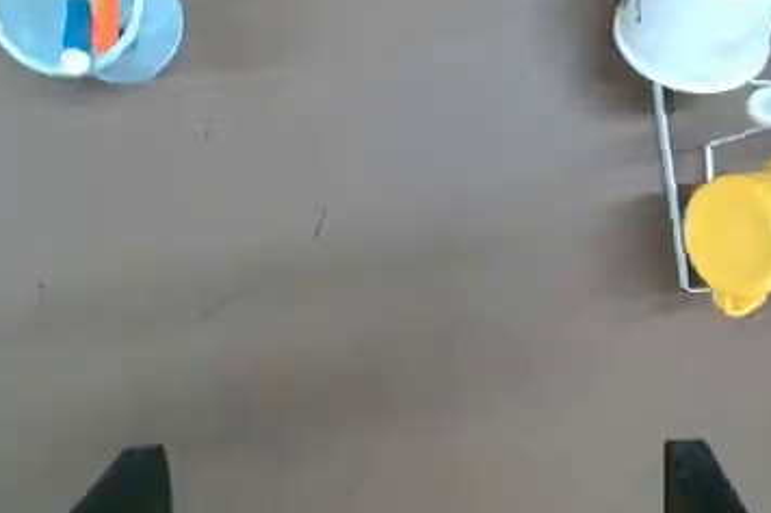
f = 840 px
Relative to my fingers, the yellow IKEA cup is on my right.
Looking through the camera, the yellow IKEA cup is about 43.1 centimeters away.
